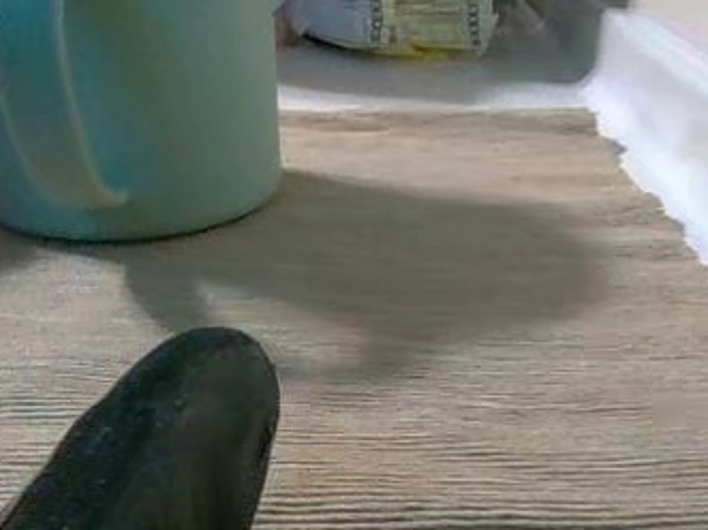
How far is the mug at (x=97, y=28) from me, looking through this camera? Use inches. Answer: 7.3 in
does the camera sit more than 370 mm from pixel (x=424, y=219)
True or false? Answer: false
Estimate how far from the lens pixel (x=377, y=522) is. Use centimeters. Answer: 11.8 cm
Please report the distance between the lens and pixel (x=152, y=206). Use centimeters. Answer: 20.6 cm
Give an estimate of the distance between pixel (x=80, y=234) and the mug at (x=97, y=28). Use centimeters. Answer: 4.8 cm
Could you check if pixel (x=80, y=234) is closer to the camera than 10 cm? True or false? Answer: false
